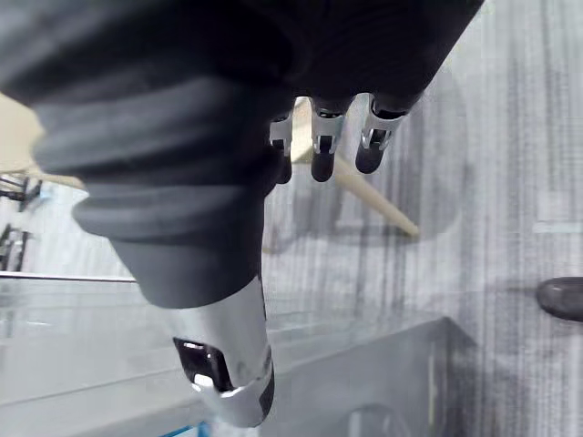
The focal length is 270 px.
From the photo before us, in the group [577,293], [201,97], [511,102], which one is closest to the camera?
[201,97]

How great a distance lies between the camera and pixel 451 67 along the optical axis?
0.62m

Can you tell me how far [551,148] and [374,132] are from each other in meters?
0.55

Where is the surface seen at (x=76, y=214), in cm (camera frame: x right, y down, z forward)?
(-3.9, -0.3, 5.1)

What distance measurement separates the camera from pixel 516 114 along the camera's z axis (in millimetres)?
531

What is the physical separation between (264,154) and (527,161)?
65.1 cm

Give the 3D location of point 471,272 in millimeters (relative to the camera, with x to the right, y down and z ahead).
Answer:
(360, 85, 529)

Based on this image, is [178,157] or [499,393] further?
[499,393]

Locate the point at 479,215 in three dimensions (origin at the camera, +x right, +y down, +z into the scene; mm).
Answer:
(383, -25, 538)

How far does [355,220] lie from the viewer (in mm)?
698

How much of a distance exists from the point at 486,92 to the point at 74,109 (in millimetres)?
742

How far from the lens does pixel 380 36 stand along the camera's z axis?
62 millimetres

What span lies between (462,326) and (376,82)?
1.931 feet

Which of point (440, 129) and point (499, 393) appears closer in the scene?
point (499, 393)

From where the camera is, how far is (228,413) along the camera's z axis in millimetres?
72

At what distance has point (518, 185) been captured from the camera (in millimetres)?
509

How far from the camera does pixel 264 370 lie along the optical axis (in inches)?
2.93

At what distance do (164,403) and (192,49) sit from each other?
14.4 centimetres

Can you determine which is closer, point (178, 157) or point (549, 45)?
point (178, 157)

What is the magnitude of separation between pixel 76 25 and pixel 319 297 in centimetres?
73.0

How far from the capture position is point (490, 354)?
489mm

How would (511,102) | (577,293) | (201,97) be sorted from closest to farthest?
(201,97)
(577,293)
(511,102)

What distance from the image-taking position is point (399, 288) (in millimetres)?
604
